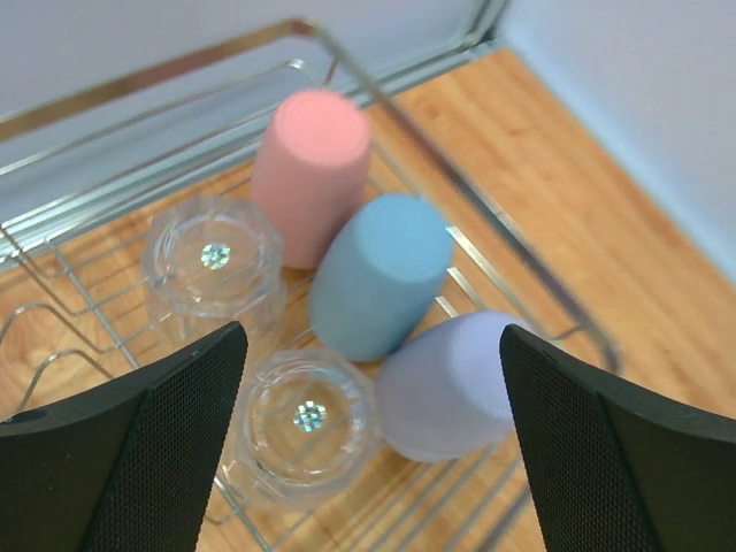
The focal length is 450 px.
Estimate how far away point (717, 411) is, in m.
0.390
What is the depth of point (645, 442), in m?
0.071
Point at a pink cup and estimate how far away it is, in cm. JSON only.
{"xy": [313, 161], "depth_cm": 22.9}
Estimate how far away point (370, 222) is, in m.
0.222
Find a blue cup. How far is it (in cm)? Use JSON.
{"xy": [382, 273], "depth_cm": 21.5}
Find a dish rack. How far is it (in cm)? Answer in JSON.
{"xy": [77, 328], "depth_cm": 29.2}
